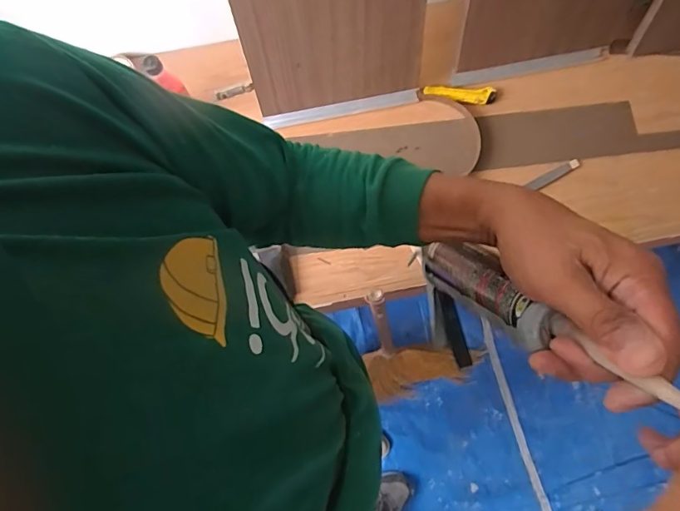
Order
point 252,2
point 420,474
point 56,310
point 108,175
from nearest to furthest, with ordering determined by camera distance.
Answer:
point 56,310
point 108,175
point 252,2
point 420,474

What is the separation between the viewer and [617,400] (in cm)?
25.5

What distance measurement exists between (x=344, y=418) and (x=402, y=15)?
64.7 centimetres

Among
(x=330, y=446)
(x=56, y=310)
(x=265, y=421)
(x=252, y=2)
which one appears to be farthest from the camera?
(x=252, y=2)

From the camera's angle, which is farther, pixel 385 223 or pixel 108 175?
pixel 385 223

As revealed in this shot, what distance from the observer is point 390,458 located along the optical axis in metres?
1.404

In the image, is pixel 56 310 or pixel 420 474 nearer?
pixel 56 310

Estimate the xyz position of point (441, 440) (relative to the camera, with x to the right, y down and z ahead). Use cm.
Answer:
(31.1, 56.4, 144.8)

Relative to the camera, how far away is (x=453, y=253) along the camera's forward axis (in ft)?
1.535

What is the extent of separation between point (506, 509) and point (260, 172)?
1389 millimetres

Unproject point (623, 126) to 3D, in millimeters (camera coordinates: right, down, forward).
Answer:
(578, -263, 966)

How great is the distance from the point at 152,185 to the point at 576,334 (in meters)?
0.261

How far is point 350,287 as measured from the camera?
0.915 m

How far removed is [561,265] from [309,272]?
0.680m

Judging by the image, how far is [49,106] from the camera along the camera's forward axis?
0.717 ft

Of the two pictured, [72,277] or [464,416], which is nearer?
[72,277]

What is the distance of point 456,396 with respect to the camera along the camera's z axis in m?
1.464

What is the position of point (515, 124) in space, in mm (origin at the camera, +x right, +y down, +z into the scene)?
(361, -269, 975)

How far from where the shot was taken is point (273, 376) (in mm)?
312

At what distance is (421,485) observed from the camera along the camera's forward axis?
4.644 ft

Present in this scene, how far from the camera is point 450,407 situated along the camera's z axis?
146.1 centimetres

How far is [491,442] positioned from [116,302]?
4.683ft
